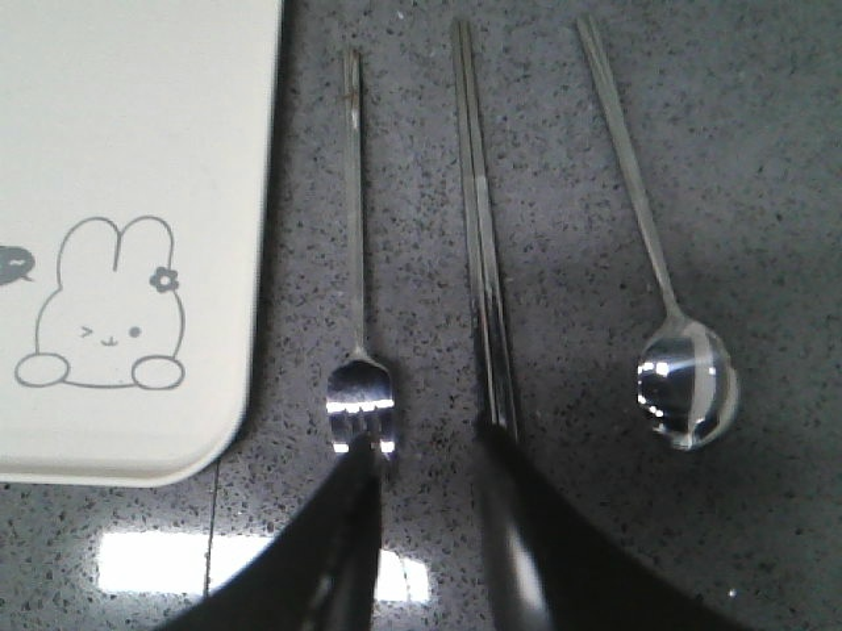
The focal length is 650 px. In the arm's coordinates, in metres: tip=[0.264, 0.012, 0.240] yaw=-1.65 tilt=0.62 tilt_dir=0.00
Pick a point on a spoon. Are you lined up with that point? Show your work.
Spoon: at (686, 375)
Spot straight below the gripper: (452, 474)
Error right in the picture ≈ 0.087 m
Error up in the picture ≈ 0.034 m
Picture right, in the arm's axes = (cos(yaw), sin(yaw)) = (cos(-1.65), sin(-1.65)) = (-0.079, -0.997)
Picture up, in the arm's axes = (-sin(yaw), cos(yaw)) = (0.997, -0.079)
Move = error right × picture right + error up × picture up = 0.087 × (-0.079, -0.997) + 0.034 × (0.997, -0.079) = (0.027, -0.089) m
New position = tip + move = (0.264, 0.012) + (0.027, -0.089) = (0.291, -0.077) m
Distance to move = √(0.027² + (-0.089)²) = 0.093 m
Lined up (within 0.02 m)? 0.093 ≥ 0.02, so no
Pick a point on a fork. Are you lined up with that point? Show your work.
Fork: at (357, 316)
Spot straight below the gripper: (452, 474)
Error right in the picture ≈ -0.036 m
Error up in the picture ≈ 0.060 m
Picture right, in the arm's axes = (cos(yaw), sin(yaw)) = (cos(-1.65), sin(-1.65)) = (-0.079, -0.997)
Picture up, in the arm's axes = (-sin(yaw), cos(yaw)) = (0.997, -0.079)
Move = error right × picture right + error up × picture up = -0.036 × (-0.079, -0.997) + 0.060 × (0.997, -0.079) = (0.063, 0.031) m
New position = tip + move = (0.264, 0.012) + (0.063, 0.031) = (0.327, 0.043) m
Distance to move = √(0.063² + 0.031²) = 0.070 m
Lined up (within 0.02 m)? 0.070 ≥ 0.02, so no
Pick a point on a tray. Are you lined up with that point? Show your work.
Tray: at (130, 196)
Spot straight below the gripper: (452, 474)
Error right in the picture ≈ -0.131 m
Error up in the picture ≈ 0.115 m
Picture right, in the arm's axes = (cos(yaw), sin(yaw)) = (cos(-1.65), sin(-1.65)) = (-0.079, -0.997)
Picture up, in the arm's axes = (-sin(yaw), cos(yaw)) = (0.997, -0.079)
Move = error right × picture right + error up × picture up = -0.131 × (-0.079, -0.997) + 0.115 × (0.997, -0.079) = (0.125, 0.122) m
New position = tip + move = (0.264, 0.012) + (0.125, 0.122) = (0.389, 0.134) m
Distance to move = √(0.125² + 0.122²) = 0.175 m
Lined up (within 0.02 m)? 0.175 ≥ 0.02, so no
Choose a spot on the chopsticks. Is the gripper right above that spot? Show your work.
Chopsticks: at (482, 263)
Spot straight below the gripper: (452, 474)
Error right in the picture ≈ 0.015 m
Error up in the picture ≈ 0.079 m
Picture right, in the arm's axes = (cos(yaw), sin(yaw)) = (cos(-1.65), sin(-1.65)) = (-0.079, -0.997)
Picture up, in the arm's axes = (-sin(yaw), cos(yaw)) = (0.997, -0.079)
Move = error right × picture right + error up × picture up = 0.015 × (-0.079, -0.997) + 0.079 × (0.997, -0.079) = (0.078, -0.021) m
New position = tip + move = (0.264, 0.012) + (0.078, -0.021) = (0.342, -0.009) m
Distance to move = √(0.078² + (-0.021)²) = 0.081 m
Lined up (within 0.02 m)? 0.081 ≥ 0.02, so no
